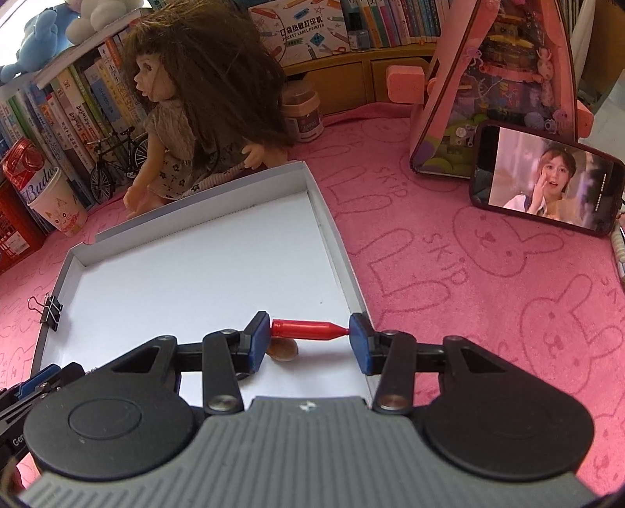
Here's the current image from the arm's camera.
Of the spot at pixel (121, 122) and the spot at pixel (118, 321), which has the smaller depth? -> The spot at pixel (118, 321)
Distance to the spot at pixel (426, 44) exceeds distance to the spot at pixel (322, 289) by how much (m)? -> About 0.137 metres
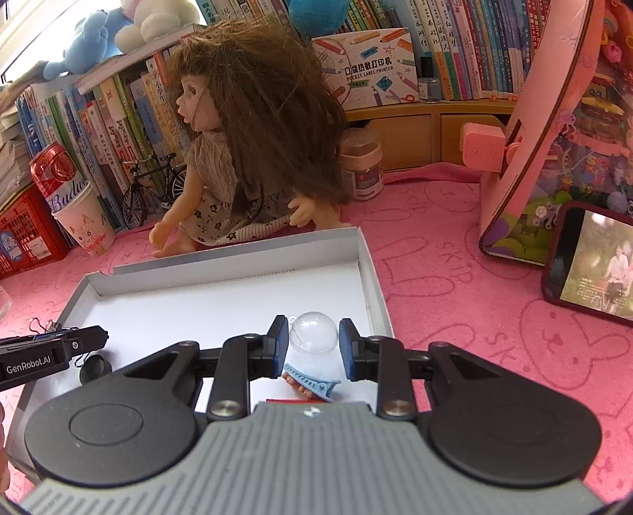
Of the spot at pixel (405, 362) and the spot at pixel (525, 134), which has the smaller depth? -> The spot at pixel (405, 362)
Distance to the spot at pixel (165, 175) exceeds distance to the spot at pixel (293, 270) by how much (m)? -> About 0.124 metres
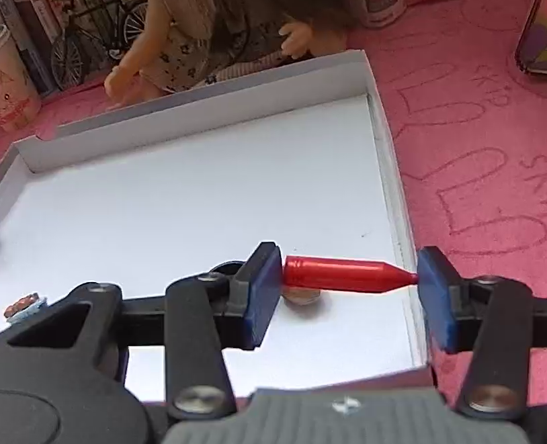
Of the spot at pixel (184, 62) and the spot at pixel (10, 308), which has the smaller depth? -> The spot at pixel (10, 308)
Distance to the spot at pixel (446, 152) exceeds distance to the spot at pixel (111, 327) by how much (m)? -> About 0.191 metres
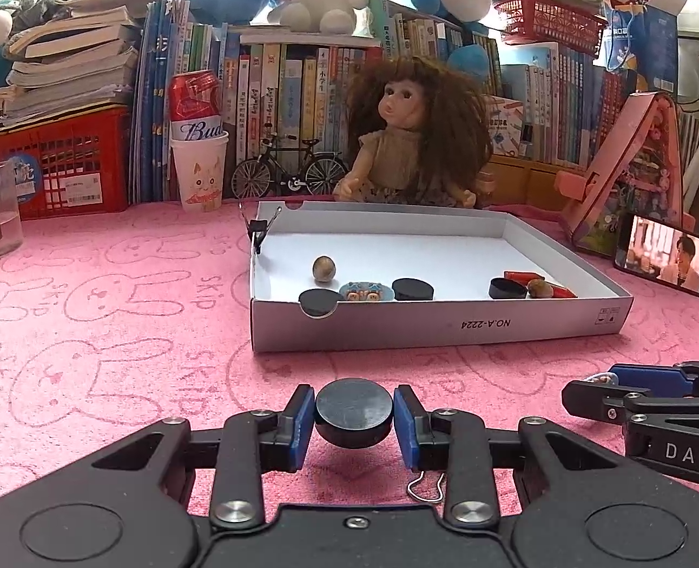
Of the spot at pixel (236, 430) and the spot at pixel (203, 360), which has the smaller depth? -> The spot at pixel (236, 430)
